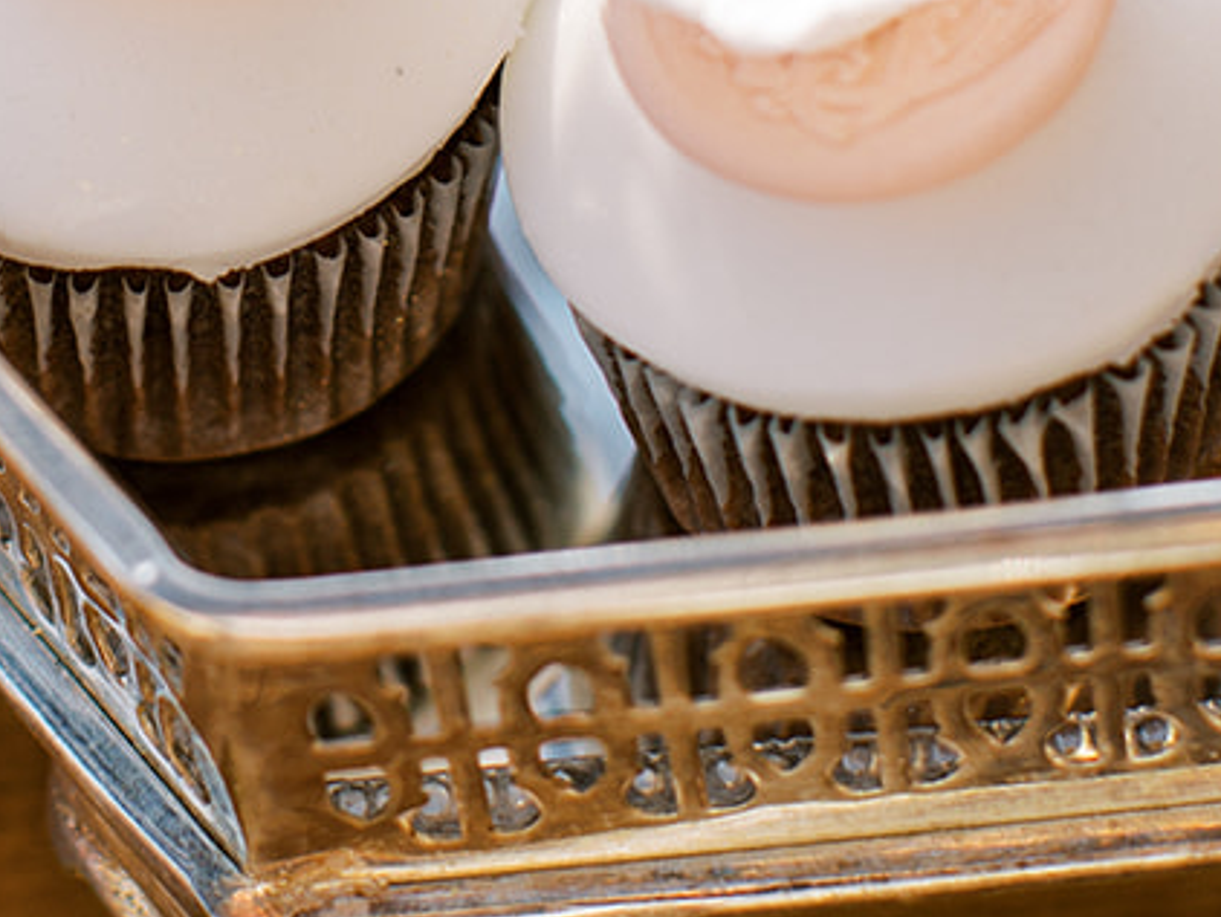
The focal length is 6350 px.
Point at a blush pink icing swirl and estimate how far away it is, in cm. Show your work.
Position in the image: (878, 79)
Endpoints: (652, 122), (1100, 39)
Size in pixels = √((1100 - 652)² + (122 - 39)²) = 456 px
True size ≈ 3.8 cm
Distance from the camera = focal length · true size / size in pixels = 6350 · 3.8 / 456 = 52.9 cm
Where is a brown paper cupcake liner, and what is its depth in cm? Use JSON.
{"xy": [976, 449], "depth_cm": 54.8}
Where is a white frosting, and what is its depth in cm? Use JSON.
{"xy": [962, 241], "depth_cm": 53.6}
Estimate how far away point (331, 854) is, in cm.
54.1
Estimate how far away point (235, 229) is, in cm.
55.6
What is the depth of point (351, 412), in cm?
59.4
